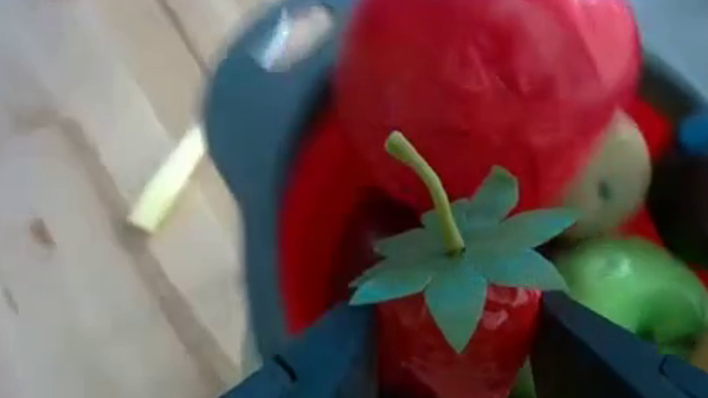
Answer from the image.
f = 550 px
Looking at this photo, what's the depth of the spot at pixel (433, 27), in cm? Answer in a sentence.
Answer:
Relative to the camera, the spot at pixel (433, 27) sits at a depth of 11.6 cm.
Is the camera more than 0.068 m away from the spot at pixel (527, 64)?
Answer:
yes
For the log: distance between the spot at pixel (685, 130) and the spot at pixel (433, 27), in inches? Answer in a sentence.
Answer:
The distance from the spot at pixel (685, 130) to the spot at pixel (433, 27) is 4.3 in.
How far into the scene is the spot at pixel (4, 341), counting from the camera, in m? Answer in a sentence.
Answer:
From where the picture was taken, the spot at pixel (4, 341) is about 0.312 m away.
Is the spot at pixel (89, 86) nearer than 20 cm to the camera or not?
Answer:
no
